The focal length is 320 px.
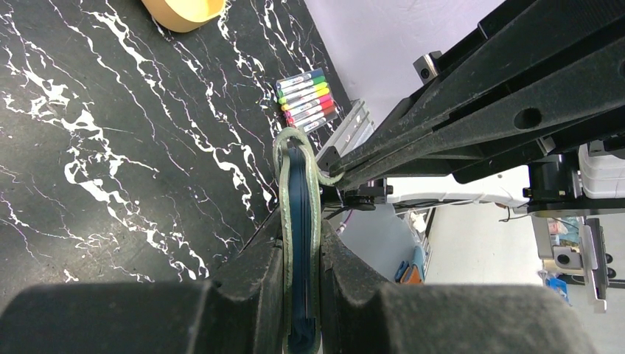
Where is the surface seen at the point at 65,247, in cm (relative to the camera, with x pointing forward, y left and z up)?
(29.5, 22.6, -6.3)

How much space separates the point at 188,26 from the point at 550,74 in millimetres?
390

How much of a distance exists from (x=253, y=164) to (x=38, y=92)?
26.5cm

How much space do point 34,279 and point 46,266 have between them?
1.2 centimetres

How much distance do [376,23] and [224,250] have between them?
52.0cm

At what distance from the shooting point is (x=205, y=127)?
0.428 meters

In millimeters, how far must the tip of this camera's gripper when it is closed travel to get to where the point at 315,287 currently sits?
49

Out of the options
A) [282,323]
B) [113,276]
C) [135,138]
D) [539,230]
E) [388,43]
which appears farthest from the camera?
[539,230]

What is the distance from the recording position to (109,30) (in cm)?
34.6

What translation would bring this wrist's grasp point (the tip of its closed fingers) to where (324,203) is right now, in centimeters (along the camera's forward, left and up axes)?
(41.8, -3.4, -2.5)

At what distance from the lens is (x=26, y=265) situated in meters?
0.272

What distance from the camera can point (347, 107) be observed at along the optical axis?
0.729m

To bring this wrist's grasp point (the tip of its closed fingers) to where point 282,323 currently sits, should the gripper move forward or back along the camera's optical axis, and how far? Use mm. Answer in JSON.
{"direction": "back", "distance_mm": 58}

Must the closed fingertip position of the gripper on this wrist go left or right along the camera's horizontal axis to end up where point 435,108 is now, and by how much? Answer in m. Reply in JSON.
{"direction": "right", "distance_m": 0.057}

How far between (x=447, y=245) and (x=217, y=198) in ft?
9.052

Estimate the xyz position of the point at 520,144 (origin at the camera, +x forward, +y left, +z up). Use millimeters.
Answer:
(150, -101, 17)

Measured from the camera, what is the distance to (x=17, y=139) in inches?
10.89

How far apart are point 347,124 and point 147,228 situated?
48.4cm

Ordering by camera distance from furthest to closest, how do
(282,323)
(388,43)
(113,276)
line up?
(388,43)
(113,276)
(282,323)

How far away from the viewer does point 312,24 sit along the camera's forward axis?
652mm

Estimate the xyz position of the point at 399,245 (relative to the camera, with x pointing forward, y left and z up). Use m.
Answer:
(0.857, -0.248, -0.175)

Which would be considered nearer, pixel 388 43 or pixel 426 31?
pixel 426 31

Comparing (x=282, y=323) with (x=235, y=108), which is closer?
(x=282, y=323)

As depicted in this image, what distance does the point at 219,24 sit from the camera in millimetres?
465

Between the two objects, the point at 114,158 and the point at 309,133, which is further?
the point at 309,133

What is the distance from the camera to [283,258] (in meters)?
0.098

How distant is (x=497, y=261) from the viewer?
8.095ft
